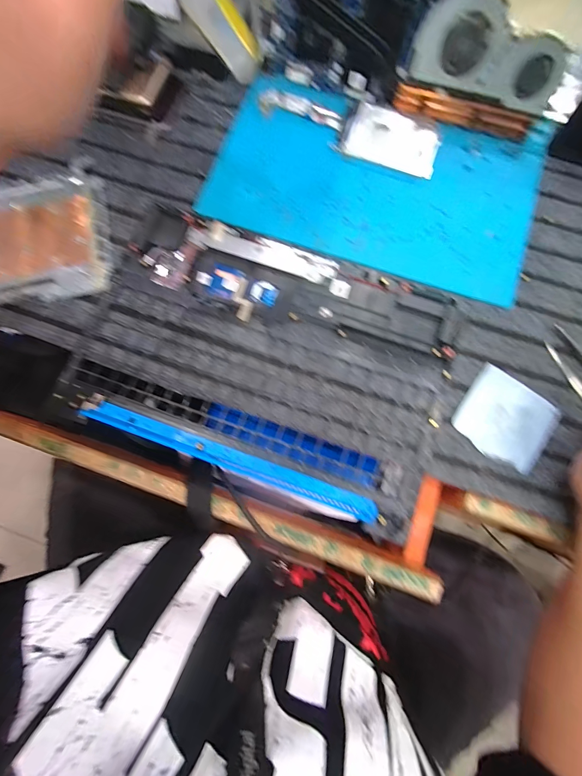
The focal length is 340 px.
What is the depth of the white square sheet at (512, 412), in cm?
32.3
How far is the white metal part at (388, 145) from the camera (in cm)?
38.7
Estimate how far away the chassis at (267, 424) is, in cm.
33.3
